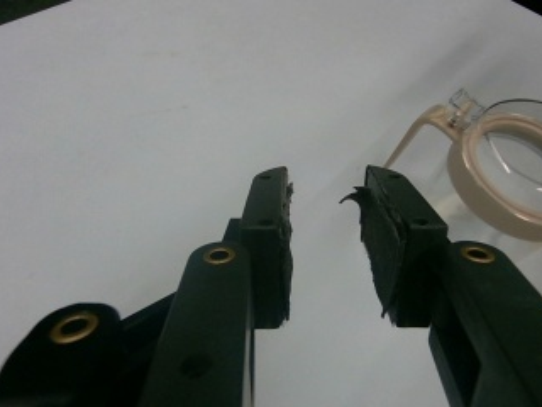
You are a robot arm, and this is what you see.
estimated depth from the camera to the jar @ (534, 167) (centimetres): 20.6
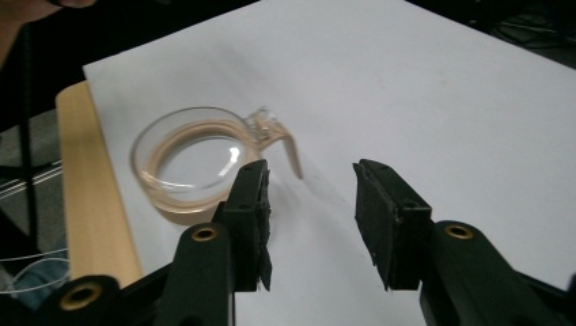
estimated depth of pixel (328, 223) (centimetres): 25.6
